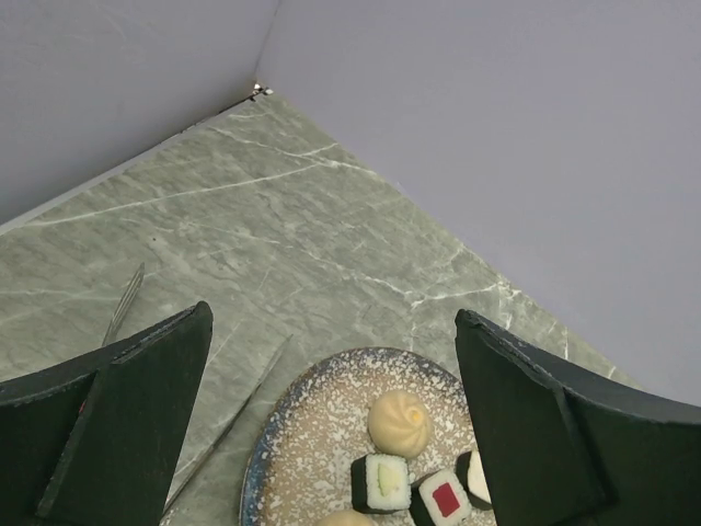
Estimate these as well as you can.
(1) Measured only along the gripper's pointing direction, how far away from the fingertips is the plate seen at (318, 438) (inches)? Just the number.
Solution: 1.3
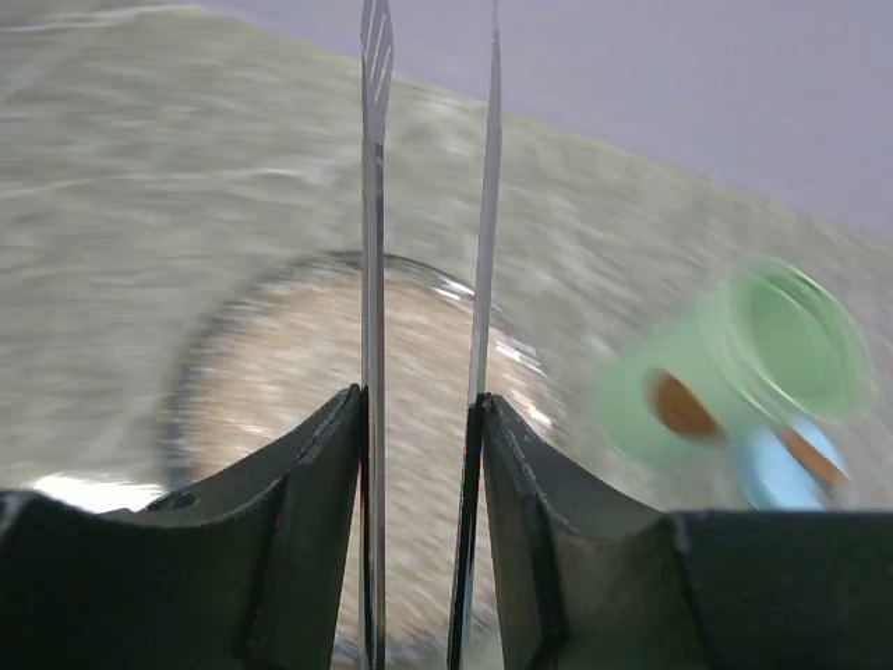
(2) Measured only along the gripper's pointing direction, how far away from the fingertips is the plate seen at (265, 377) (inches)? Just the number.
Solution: 5.0
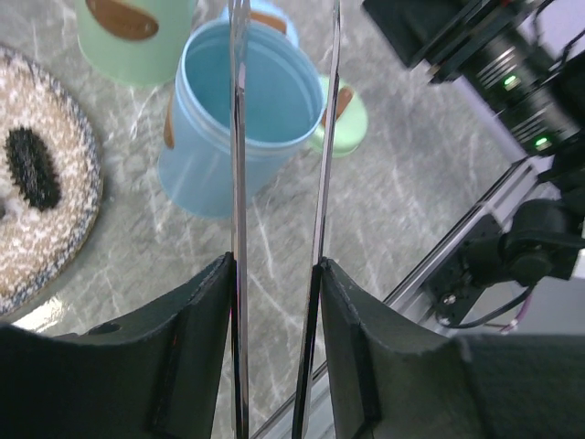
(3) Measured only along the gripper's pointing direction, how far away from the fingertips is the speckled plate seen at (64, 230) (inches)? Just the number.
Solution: 3.9
